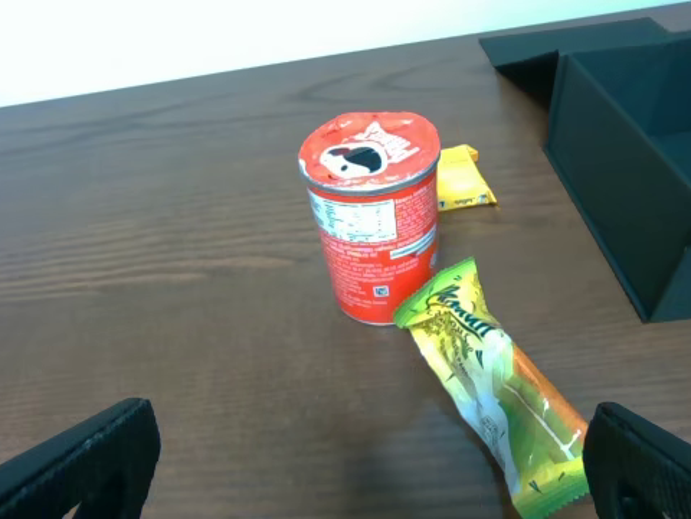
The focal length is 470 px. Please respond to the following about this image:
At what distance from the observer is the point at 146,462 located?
0.311ft

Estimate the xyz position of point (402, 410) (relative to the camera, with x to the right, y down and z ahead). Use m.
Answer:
(0.030, 0.077, 0.240)

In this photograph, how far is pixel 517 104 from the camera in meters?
0.434

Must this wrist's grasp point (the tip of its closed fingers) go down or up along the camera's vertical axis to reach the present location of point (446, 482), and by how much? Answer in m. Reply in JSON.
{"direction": "down", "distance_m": 0.068}

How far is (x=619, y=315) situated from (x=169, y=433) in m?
0.257

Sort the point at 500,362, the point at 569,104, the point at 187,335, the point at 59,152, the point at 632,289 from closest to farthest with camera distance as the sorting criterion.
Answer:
1. the point at 500,362
2. the point at 632,289
3. the point at 187,335
4. the point at 569,104
5. the point at 59,152

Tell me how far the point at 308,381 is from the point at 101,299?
0.554 ft

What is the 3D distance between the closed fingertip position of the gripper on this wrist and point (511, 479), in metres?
0.130

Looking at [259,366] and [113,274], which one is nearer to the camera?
[259,366]

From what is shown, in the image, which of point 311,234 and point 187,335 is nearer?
point 187,335

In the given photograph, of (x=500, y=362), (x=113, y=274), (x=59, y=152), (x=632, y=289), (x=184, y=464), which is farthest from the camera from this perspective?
(x=59, y=152)

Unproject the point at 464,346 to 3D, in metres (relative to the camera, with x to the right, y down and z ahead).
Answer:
(0.057, 0.042, 0.221)

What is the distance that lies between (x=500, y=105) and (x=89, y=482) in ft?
1.458

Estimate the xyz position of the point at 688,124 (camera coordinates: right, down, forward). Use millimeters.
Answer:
(275, -108, 358)

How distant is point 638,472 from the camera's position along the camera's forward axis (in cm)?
7.5

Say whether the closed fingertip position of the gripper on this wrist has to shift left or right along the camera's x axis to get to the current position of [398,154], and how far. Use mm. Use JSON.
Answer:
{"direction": "right", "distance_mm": 21}

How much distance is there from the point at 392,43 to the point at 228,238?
37.8 cm

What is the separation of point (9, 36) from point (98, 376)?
0.492 m

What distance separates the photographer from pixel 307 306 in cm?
29.8

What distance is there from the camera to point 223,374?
0.272m

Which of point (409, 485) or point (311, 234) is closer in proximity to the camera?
point (409, 485)

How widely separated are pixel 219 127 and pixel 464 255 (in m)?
0.301

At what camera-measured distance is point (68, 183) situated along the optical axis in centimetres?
44.7

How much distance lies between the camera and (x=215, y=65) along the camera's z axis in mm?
594

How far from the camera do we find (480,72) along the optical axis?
490mm

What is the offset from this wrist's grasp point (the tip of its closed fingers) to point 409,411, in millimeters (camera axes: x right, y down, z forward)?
(29, 44, 143)

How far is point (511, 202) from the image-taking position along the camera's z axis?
33.8cm
